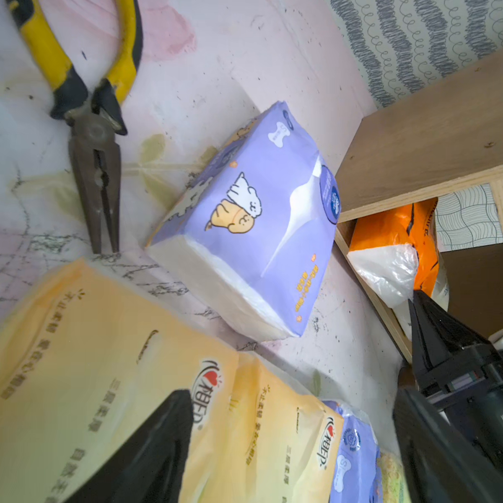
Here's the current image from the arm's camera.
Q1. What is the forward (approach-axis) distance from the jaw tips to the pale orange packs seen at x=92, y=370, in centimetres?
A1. About 1.2 cm.

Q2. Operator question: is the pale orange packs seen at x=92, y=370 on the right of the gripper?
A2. No.

